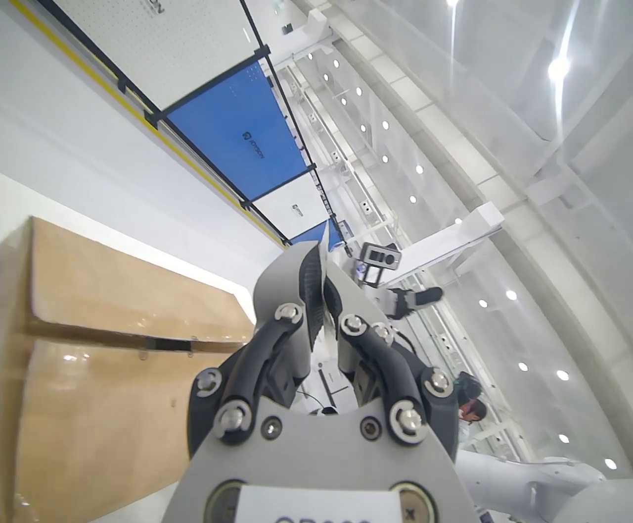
Please report the distance between the lens and the surface at (443, 35).

428 centimeters.

Distance to the surface at (172, 43) exceeds distance to the surface at (69, 294) by how much?

136 centimeters.

The surface at (296, 370) is how far from the surface at (524, 287)?

620 centimeters.

